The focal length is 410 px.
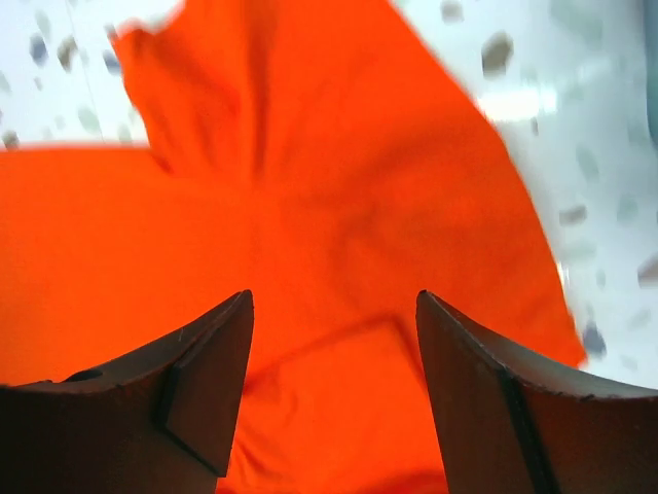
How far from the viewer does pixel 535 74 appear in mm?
208

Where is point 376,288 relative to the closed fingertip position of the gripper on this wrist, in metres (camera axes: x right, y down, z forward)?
(0.026, 0.004, 0.104)

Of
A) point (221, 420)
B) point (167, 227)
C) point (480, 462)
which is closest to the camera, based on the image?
point (480, 462)

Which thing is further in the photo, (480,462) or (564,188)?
(564,188)

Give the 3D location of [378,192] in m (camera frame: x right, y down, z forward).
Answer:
(0.024, -0.035, 0.238)

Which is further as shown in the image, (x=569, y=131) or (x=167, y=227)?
(x=167, y=227)

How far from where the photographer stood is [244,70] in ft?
0.770

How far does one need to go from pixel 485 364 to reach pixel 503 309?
17.1 centimetres

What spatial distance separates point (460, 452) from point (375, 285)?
0.518ft

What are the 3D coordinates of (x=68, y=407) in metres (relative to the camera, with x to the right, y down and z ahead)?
(-0.032, 0.018, 0.048)

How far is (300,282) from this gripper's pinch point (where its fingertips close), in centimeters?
11.6

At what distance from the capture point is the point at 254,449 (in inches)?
11.93

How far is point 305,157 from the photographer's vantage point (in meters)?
0.242

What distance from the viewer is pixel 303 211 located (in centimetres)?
25.1

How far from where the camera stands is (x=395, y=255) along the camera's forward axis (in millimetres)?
246

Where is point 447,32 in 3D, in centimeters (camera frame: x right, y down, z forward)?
(5.8, -11.7, 21.2)

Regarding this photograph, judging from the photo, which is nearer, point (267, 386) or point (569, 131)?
point (569, 131)

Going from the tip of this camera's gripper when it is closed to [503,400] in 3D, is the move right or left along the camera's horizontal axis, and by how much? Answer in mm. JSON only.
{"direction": "right", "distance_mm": 31}

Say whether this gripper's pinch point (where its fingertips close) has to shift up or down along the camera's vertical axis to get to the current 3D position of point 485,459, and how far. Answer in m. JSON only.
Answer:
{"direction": "down", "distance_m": 0.024}

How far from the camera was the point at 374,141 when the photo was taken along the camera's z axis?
23.1 cm

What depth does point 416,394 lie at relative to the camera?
10.39 inches

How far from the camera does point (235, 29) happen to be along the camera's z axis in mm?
230

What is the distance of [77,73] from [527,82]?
27.6cm

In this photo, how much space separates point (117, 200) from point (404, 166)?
0.196 m

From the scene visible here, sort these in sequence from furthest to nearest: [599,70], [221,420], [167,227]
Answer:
[167,227] > [599,70] > [221,420]

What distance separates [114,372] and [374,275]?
188 millimetres

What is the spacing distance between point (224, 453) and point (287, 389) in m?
0.177
